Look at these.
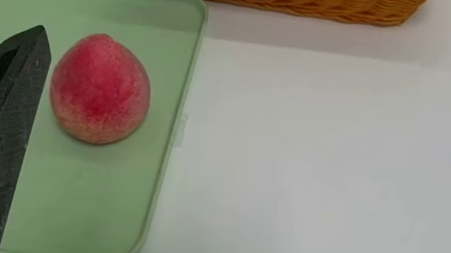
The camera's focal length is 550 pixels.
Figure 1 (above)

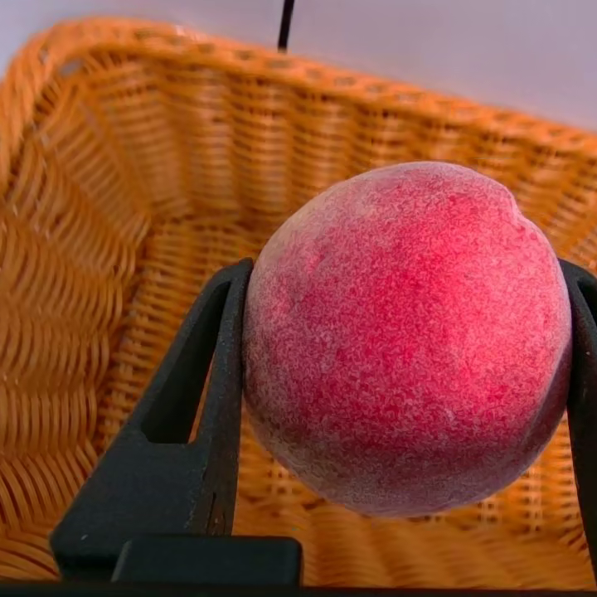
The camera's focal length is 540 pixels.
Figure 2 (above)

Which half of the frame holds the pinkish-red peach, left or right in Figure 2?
Right.
